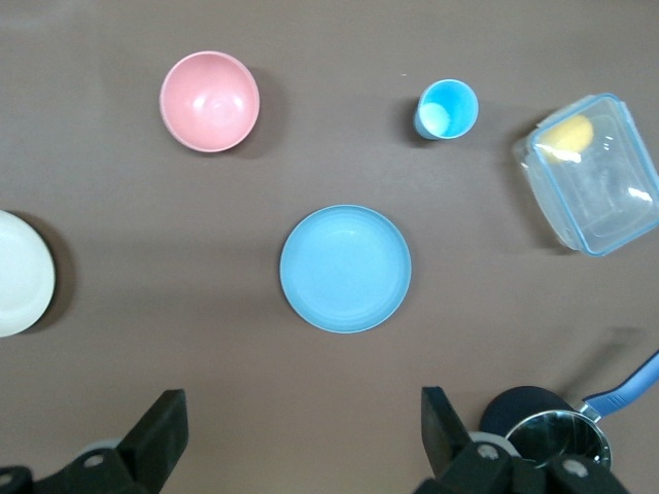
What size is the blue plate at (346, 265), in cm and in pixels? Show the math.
Physical size ≈ 20.1 cm
Opposite edges: (280, 269), (410, 269)
Size in the image = 410 − 280 = 130 px
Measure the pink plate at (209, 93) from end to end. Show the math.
Physical size ≈ 13.7 cm
Opposite edges: (209, 51), (209, 151)
Size in the image = 151 − 51 = 100 px
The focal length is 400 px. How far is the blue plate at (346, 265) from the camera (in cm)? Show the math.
Depth = focal length × physical size ÷ size in the image = 400 × 20.1 ÷ 130 = 61.8 cm
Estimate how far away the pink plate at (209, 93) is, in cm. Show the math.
Depth = focal length × physical size ÷ size in the image = 400 × 13.7 ÷ 100 = 54.8 cm
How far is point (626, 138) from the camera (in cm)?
55.6
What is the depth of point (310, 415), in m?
0.66
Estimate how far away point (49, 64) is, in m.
0.59
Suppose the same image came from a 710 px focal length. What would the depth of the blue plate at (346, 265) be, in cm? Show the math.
Depth = focal length × physical size ÷ size in the image = 710 × 20.1 ÷ 130 = 109.8 cm
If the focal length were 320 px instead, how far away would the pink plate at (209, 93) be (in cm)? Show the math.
Depth = focal length × physical size ÷ size in the image = 320 × 13.7 ÷ 100 = 43.8 cm
